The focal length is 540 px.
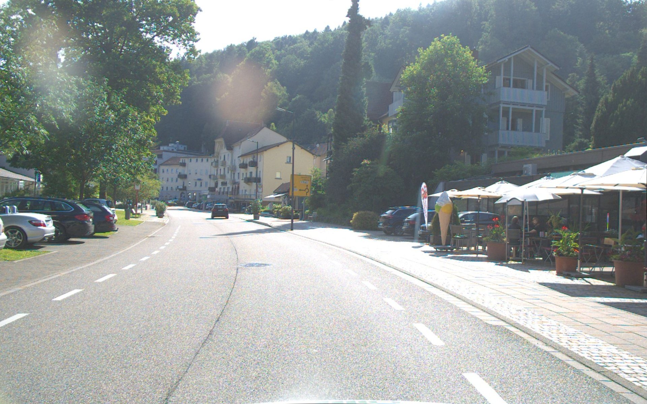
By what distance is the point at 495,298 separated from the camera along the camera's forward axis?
8.99 meters

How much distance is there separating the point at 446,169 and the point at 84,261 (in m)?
25.5

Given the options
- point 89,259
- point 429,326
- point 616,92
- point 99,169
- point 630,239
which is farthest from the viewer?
point 616,92

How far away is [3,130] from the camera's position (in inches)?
599

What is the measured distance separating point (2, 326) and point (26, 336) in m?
0.82

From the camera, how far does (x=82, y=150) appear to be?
23055mm

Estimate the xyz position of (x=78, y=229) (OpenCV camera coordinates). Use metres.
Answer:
(-8.70, 1.00, 18.87)

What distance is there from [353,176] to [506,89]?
13734 millimetres

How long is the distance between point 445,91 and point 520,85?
1138 cm

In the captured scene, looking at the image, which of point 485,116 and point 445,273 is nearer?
point 445,273

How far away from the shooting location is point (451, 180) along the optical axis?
112 feet

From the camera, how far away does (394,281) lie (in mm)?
10750

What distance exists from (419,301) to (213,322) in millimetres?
3260

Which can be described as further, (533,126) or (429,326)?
(533,126)

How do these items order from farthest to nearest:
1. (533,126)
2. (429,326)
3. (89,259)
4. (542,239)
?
1. (533,126)
2. (542,239)
3. (89,259)
4. (429,326)

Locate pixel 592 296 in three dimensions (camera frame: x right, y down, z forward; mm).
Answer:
(4607, 1628, 9513)

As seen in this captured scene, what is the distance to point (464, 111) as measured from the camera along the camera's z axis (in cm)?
4372

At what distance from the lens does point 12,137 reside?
13404mm

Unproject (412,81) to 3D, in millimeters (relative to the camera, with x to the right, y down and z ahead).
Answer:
(6438, -8530, 41547)

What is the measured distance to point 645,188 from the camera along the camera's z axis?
11.8 meters

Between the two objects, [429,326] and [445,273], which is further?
[445,273]

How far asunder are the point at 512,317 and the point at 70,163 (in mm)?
24726

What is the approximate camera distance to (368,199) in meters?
40.2
